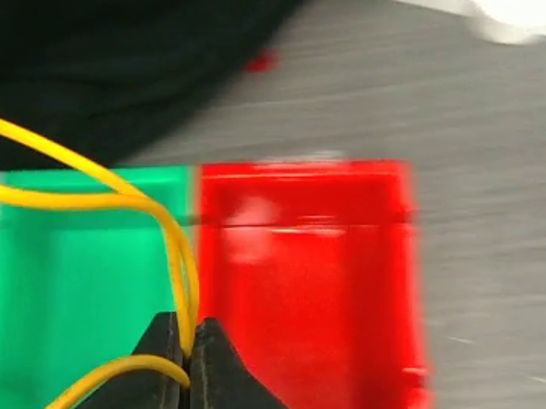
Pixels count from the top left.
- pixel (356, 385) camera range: 15.8 inches
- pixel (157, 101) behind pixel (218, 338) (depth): 12.2 inches
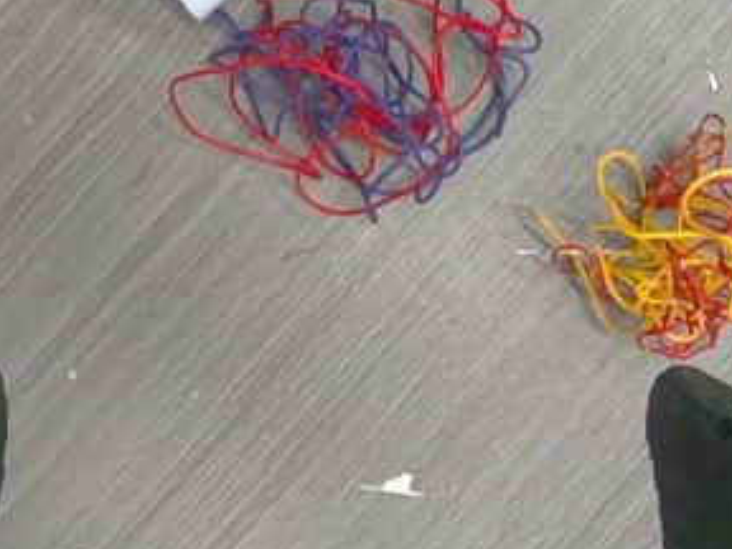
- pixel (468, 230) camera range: 16.1 inches
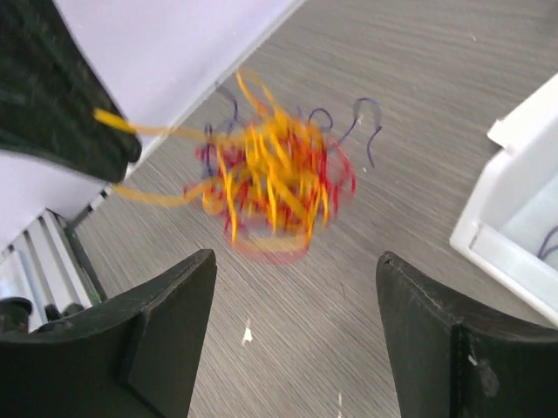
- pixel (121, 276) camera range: 17.6 inches
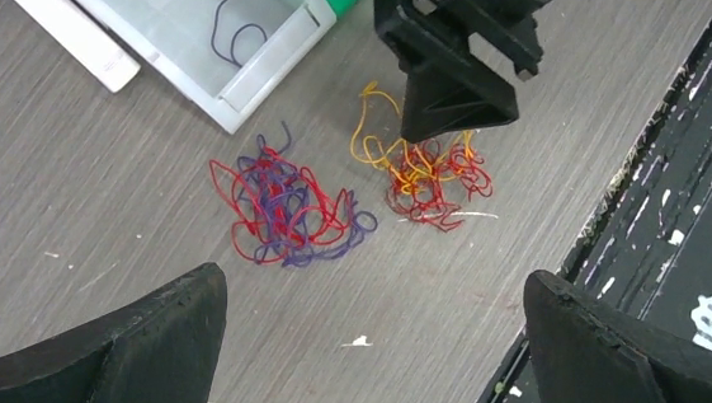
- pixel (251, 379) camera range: 16.4 inches
